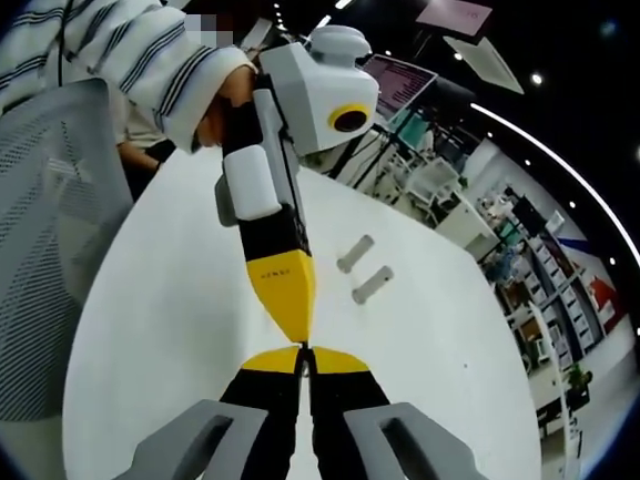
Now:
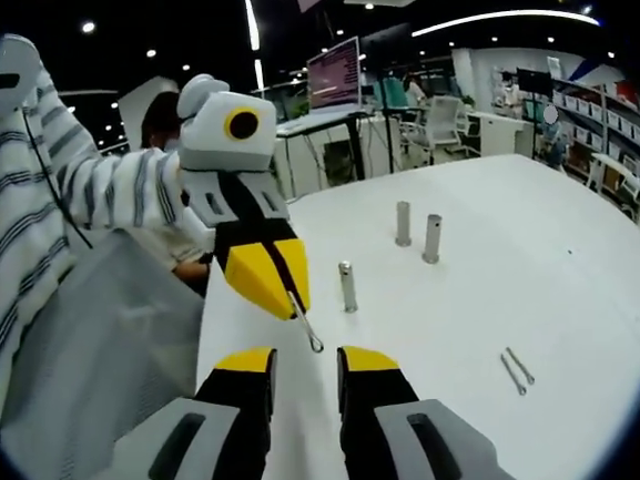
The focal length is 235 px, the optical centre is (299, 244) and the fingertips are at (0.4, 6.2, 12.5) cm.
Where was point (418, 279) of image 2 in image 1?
[339, 310]
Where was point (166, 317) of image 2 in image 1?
[84, 188]
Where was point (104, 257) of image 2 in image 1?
[67, 104]
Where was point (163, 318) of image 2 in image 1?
[80, 188]
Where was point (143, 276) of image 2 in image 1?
[91, 141]
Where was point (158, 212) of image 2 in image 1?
[157, 90]
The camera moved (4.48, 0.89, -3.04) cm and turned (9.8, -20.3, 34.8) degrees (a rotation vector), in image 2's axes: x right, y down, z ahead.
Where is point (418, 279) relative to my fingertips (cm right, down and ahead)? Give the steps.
Match in image 1: (339, 310)
Lens distortion: too large to triangulate
Estimated depth ≈ 26.7 cm
Right of the camera ≈ 15.0 cm
Down from the camera ≈ 4.4 cm
Offset = (right, down, depth) - fingertips = (15.0, 4.4, 26.7) - (0.4, 6.2, 12.5) = (14.6, -1.8, 14.2) cm
Is that point where the fingertips would close? no
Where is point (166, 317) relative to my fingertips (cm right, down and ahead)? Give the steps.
Match in image 1: (84, 188)
Lens distortion: too large to triangulate
Estimated depth ≈ 26.2 cm
Right of the camera ≈ -17.4 cm
Down from the camera ≈ 9.6 cm
Offset = (right, down, depth) - fingertips = (-17.4, 9.6, 26.2) - (0.4, 6.2, 12.5) = (-17.8, 3.4, 13.7) cm
Is that point where the fingertips would close? no
